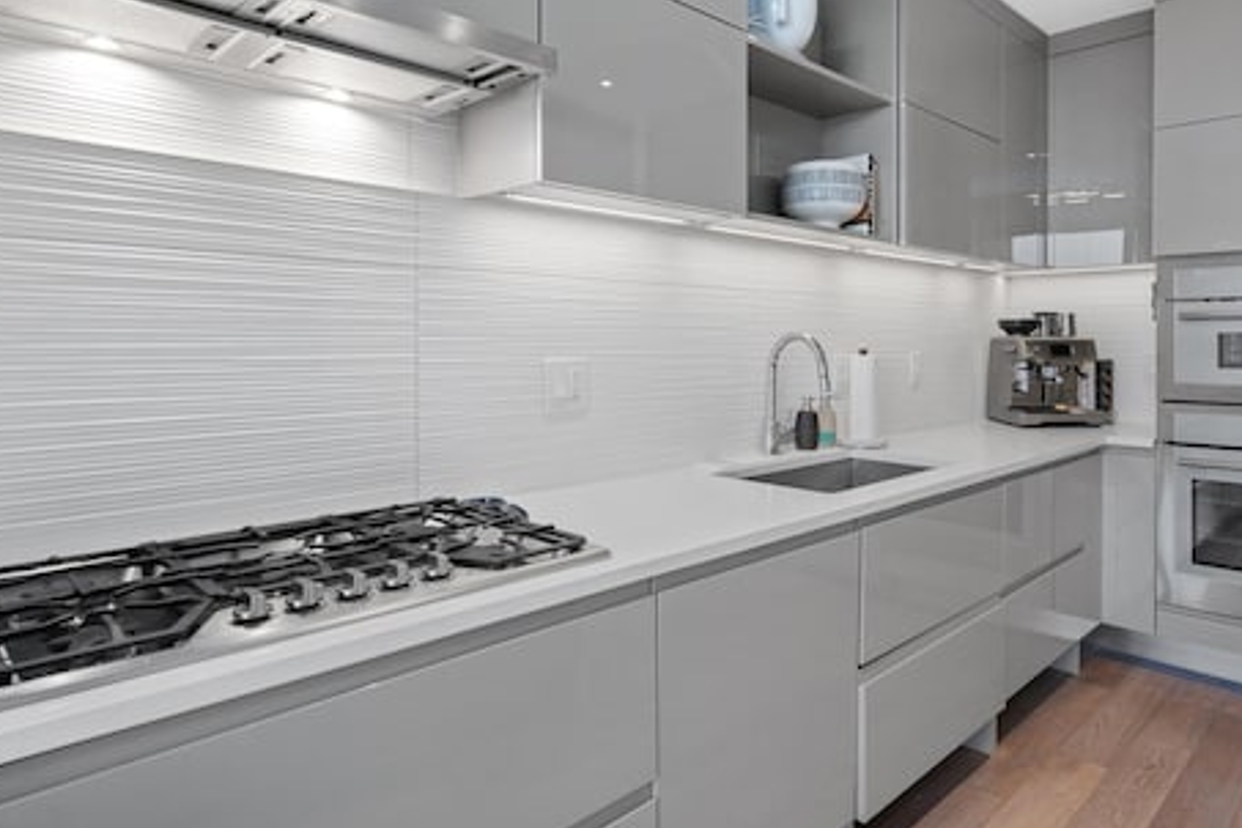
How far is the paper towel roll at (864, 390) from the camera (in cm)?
256.2
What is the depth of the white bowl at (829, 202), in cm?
223.4
